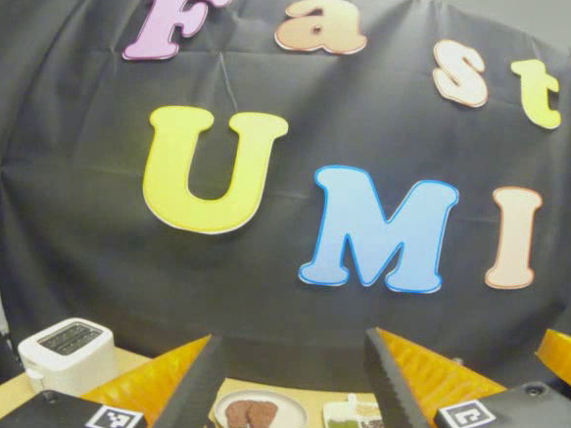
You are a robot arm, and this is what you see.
- What's the distance from my viewpoint to pixel 395,185, in cm? Digits only.
= 77.4
- Tell me: pixel 499,59 or the white toaster @ 68,354, which is nearer the camera?
= white toaster @ 68,354
- distance camera pixel 147,214
(Unit: cm) Digits only.
= 76.3
- please estimate depth for pixel 63,293
(Unit: cm) Digits only.
= 76.2
- From this vantage point, how far off is pixel 321,383, in cm? Digits only.
= 74.9
- the depth at pixel 440,130, in cm? Digits only.
= 77.5
